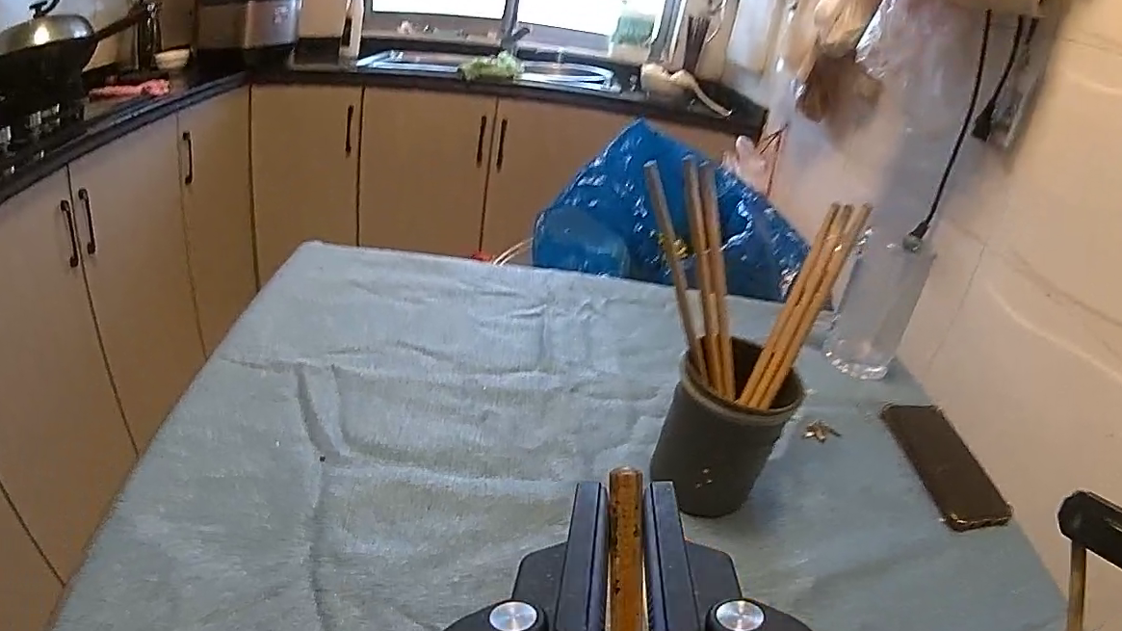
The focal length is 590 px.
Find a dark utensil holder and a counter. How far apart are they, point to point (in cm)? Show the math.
Dark utensil holder: at (724, 442), depth ≈ 35.9 cm
Counter: at (400, 437), depth ≈ 39.4 cm
Offset in the image plane ≈ 22.0 cm
Depth offset = 39.4 − 35.9 = 3.5 cm
Distance = √(offset in the image plane² + depth offset²) = √(22.0² + 3.5²) = 22.3 cm
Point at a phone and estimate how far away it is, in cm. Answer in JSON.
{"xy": [946, 466], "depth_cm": 48.4}
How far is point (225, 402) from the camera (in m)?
0.371
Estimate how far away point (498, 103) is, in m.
1.416
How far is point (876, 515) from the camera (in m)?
0.426
